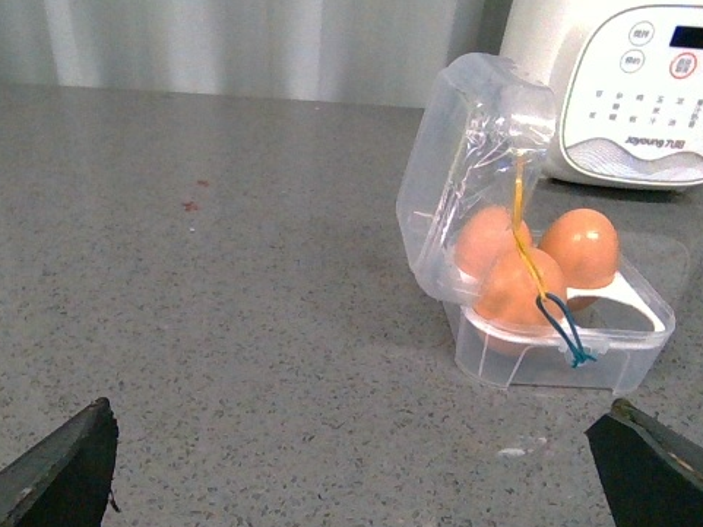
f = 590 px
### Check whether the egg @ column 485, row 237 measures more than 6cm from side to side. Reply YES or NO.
NO.

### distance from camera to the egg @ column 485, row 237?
9.7in.

